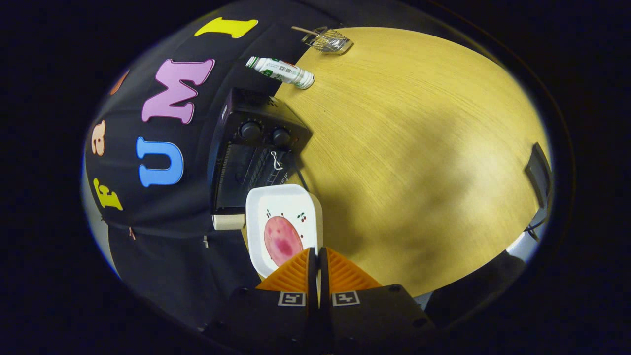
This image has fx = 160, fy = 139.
<question>How much more distant from the viewpoint is the black toaster oven at (252, 148) than the wooden table at (418, 148)? [cm] A rough figure will do.</question>
<answer>12 centimetres</answer>
<question>Compare the white plate at (291, 207) with the pale handle at (229, 222): which one is closer to the camera?</question>
<answer>The white plate</answer>
<question>How much more distant from the viewpoint is the spot at pixel (252, 123) than the spot at pixel (324, 252)? [cm] A rough figure will do.</question>
<answer>12 centimetres</answer>
<question>Does the camera see the spot at pixel (442, 203) at a greater distance than the spot at pixel (387, 207)? Reply YES or NO.</question>
<answer>NO</answer>
<question>Is the spot at pixel (214, 207) further back in the scene than the spot at pixel (425, 167)? Reply YES or NO.</question>
<answer>YES</answer>
